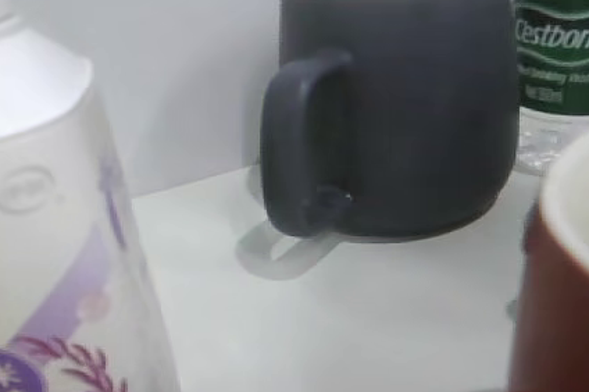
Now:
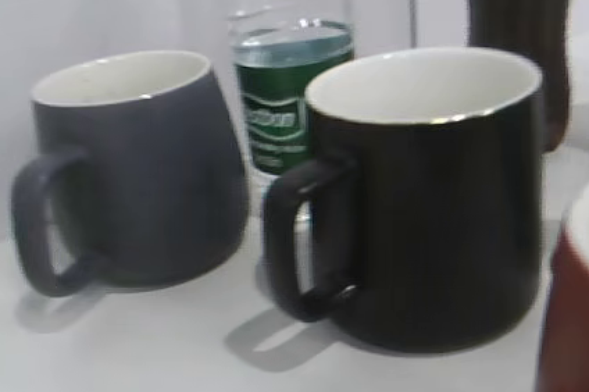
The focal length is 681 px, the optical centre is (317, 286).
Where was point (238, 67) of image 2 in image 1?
out of view
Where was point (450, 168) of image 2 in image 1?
out of view
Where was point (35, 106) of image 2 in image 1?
[286, 0]
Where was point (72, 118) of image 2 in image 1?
[338, 16]
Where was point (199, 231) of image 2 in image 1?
[463, 171]
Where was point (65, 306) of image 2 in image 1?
[292, 252]
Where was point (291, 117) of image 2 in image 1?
out of view
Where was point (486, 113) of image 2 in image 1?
out of view
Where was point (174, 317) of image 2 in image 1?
[429, 275]
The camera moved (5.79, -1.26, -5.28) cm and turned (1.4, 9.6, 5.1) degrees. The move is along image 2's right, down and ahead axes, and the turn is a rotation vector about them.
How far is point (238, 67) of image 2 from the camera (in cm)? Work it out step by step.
In image 1: out of view, so can't triangulate
Estimated depth ≈ 31.7 cm
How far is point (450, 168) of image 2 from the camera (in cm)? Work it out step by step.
In image 1: out of view, so can't triangulate
Estimated depth ≈ 21.3 cm
